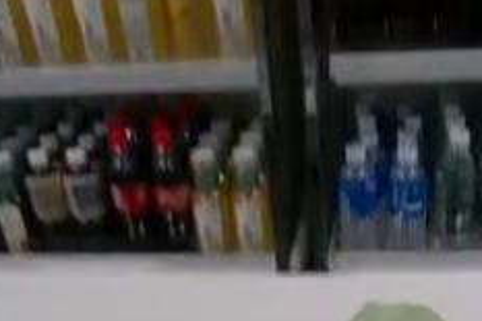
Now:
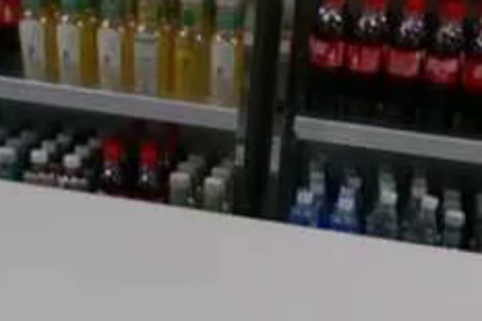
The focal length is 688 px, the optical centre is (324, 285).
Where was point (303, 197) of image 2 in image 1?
[353, 154]
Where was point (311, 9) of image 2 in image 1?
out of view
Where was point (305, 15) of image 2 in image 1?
out of view
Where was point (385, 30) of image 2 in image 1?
out of view
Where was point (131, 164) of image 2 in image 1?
[144, 147]
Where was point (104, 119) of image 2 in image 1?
[104, 99]
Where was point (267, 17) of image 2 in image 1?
out of view
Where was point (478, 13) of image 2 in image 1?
out of view
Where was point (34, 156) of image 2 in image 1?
[32, 158]
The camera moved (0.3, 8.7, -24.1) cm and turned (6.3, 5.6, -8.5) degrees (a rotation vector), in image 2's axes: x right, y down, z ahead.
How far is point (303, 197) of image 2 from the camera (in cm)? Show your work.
In image 1: (353, 154)
Lens distortion: small
Corrected for the turn = (353, 154) rotated by (-6.3, -5.6, 8.5) degrees = (299, 232)
Shift in y = 232 - 197 = 35 px
Pixels from centre = 232 - 285 = -53 px
Depth = (focal length × move down - pixels from centre × move ahead) / shift = (688 × 8.7 - (-53) × (-24.1)) / 35 = (5985.6 - 1277.3) / 35 = 4708.3 / 35 = 134.5 cm
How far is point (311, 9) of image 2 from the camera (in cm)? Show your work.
In image 1: out of view, so can't triangulate
Depth ≈ 121.9 cm
